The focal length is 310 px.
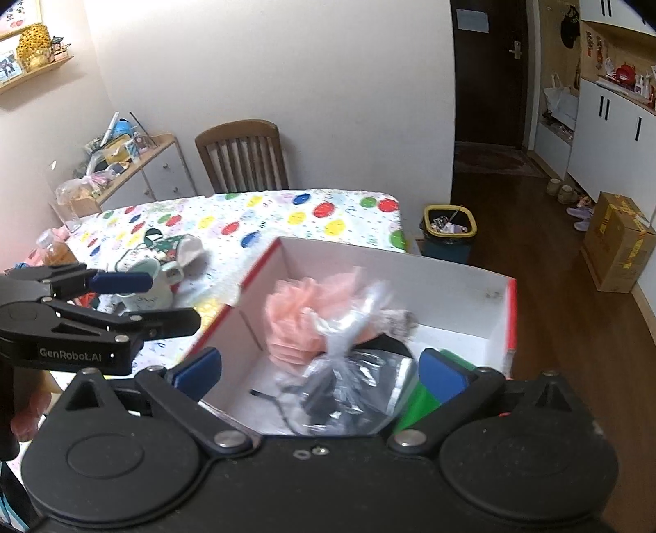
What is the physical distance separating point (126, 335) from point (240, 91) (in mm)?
1296

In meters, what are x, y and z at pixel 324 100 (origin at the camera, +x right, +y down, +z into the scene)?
(0.008, -0.732, 1.094)

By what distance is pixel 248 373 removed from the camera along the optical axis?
356 millimetres

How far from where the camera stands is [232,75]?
1044 mm

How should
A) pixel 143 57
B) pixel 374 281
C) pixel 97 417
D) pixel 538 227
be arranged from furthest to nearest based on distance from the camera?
1. pixel 538 227
2. pixel 143 57
3. pixel 374 281
4. pixel 97 417

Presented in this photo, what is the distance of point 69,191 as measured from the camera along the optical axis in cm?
79.7

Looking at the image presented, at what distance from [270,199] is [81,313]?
57.1 cm

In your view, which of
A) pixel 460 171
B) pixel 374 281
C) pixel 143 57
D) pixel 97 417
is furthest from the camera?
pixel 460 171

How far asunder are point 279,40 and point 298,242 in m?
1.066

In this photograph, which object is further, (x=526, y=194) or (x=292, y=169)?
(x=526, y=194)

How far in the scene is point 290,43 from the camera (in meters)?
0.928

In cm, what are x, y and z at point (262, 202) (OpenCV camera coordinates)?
(-13.3, -17.1, 65.4)

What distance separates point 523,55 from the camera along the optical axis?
1.693 metres

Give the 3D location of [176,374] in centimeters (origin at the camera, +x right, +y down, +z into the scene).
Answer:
(-4.8, 3.2, 9.0)

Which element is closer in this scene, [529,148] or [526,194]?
[526,194]

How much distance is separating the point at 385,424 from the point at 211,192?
5.058ft

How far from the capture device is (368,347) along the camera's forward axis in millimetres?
272

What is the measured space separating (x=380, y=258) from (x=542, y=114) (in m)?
2.879

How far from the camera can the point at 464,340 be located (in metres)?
0.343

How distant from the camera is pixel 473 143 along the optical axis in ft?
7.997

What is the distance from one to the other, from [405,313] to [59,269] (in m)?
0.362

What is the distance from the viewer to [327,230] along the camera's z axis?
1.791 feet
